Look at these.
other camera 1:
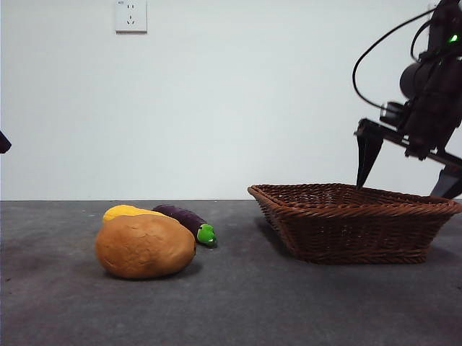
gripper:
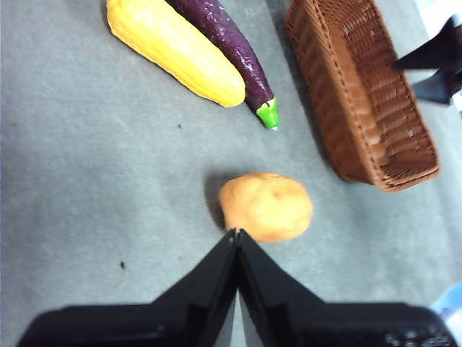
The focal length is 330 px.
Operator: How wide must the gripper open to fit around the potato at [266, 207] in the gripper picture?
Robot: About 5.5 cm.
